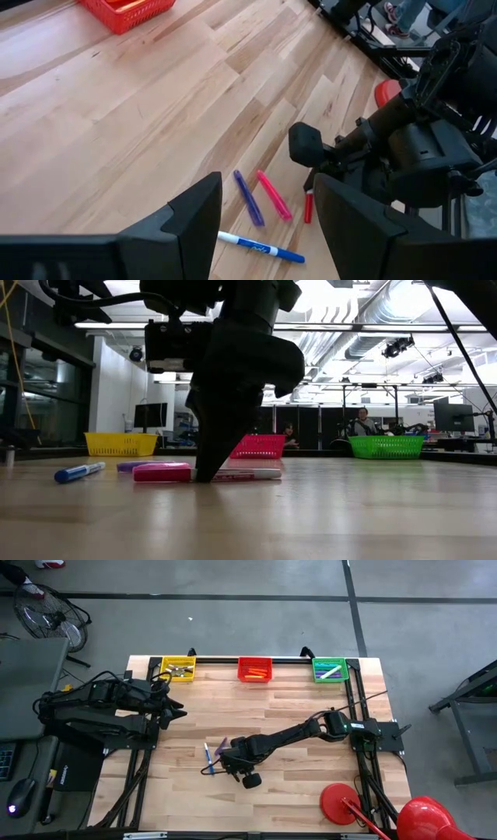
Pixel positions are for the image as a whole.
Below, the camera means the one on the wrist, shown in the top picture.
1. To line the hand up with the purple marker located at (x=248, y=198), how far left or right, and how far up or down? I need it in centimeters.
left 1.3 cm; down 14.4 cm
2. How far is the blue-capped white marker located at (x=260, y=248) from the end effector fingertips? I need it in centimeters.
around 26.3 cm
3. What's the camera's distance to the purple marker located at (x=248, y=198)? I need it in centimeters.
around 36.4 cm
